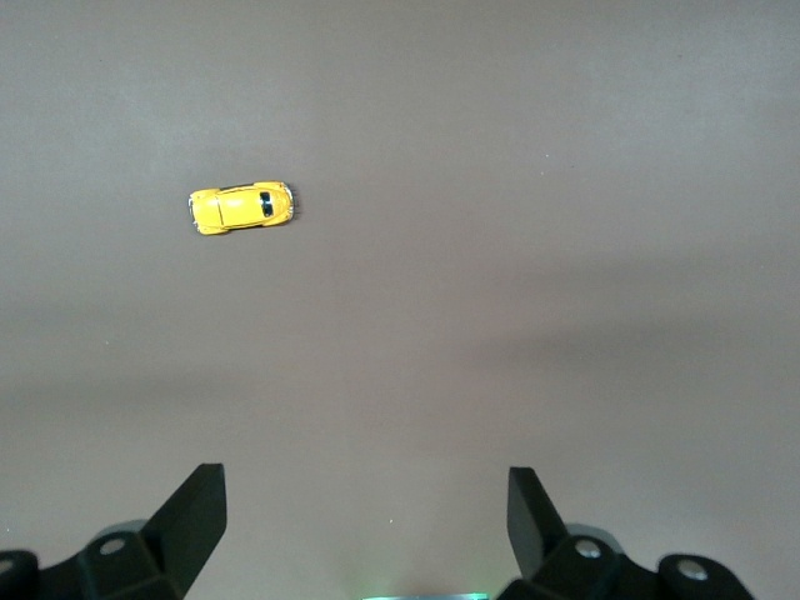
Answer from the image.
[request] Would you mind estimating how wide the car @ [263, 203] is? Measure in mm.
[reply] 43
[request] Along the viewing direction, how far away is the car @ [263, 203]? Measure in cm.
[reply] 49.7
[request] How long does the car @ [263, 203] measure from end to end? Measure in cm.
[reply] 10.8
